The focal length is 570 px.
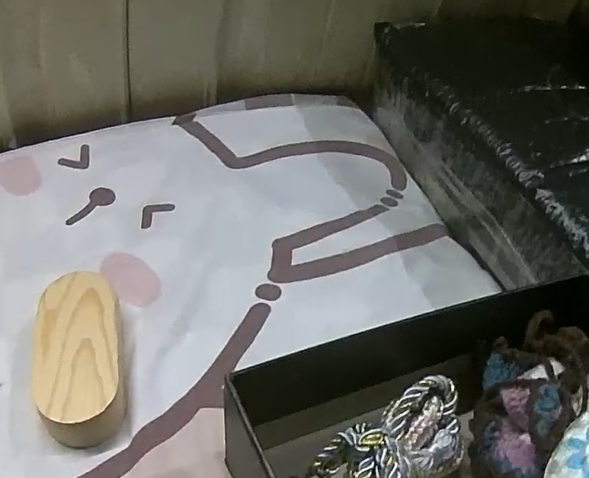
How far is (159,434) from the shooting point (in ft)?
0.826

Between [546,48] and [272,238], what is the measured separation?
27.8 centimetres

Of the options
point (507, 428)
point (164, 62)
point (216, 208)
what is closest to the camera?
point (507, 428)

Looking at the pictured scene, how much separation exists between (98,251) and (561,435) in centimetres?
27.5

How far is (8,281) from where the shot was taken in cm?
31.4

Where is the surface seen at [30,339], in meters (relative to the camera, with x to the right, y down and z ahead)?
(-0.147, 0.047, 0.286)

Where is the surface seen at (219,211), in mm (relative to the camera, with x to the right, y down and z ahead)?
(-48, -18, 366)

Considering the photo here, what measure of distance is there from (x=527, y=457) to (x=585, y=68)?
0.332 metres

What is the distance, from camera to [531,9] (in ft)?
1.595

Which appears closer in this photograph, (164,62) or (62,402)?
(62,402)

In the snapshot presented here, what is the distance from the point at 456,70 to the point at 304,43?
12.8 centimetres

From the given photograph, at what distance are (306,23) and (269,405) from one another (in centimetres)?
31.8

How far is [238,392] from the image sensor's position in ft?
0.680

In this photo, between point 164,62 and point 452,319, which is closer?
point 452,319

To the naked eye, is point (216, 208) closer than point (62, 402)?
No

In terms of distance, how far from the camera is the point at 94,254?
33.4 cm

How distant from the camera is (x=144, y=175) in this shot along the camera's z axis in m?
0.387

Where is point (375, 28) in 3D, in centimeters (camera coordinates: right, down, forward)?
(5.7, -17.1, 43.4)

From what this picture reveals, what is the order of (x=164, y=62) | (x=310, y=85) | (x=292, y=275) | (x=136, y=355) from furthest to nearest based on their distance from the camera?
(x=310, y=85) > (x=164, y=62) > (x=292, y=275) > (x=136, y=355)

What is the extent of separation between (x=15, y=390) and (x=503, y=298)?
0.248m

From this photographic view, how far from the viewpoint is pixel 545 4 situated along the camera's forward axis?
19.15 inches

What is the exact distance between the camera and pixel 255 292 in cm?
32.1

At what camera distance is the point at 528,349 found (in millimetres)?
259
